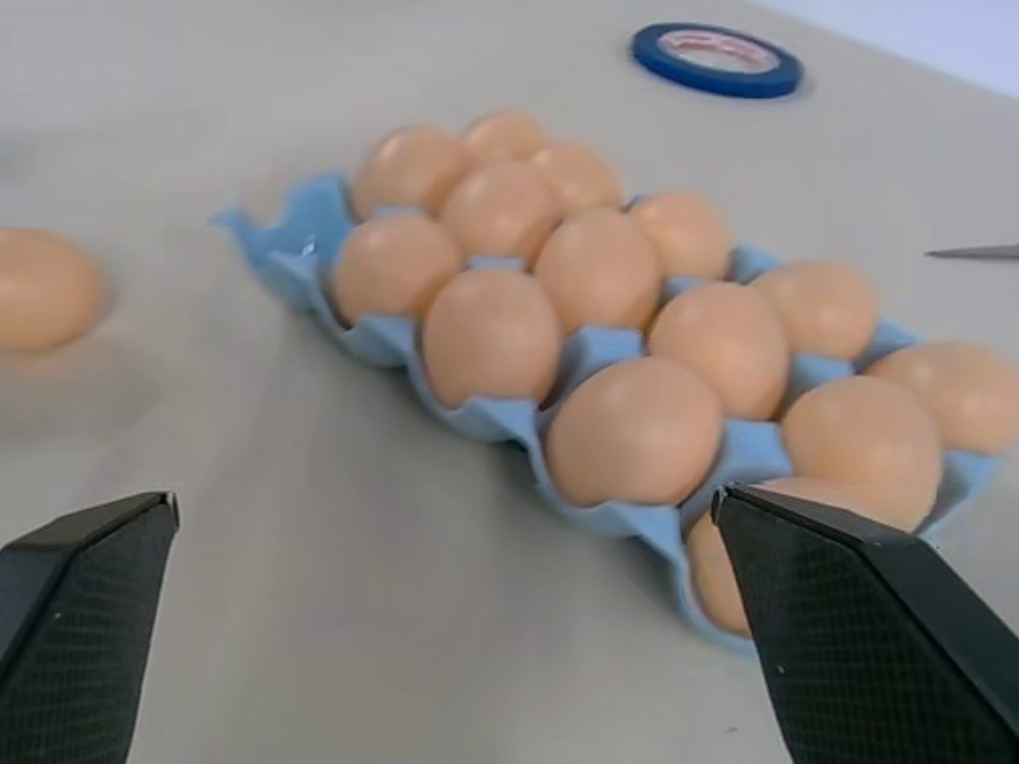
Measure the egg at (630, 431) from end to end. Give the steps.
Real span: about 4.6 cm
Edges: (547, 433), (722, 429)
Span in pixels = sqrt((722 - 547)^2 + (433 - 429)^2) = 175 px
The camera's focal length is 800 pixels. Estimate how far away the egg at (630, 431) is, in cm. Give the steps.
Distance from the camera = focal length * real span / span in pixels = 800 * 4.6 / 175 = 21.0 cm
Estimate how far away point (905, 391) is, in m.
0.23
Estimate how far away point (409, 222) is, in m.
0.26
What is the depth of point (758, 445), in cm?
21.1
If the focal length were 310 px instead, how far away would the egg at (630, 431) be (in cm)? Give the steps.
Distance from the camera = focal length * real span / span in pixels = 310 * 4.6 / 175 = 8.1 cm
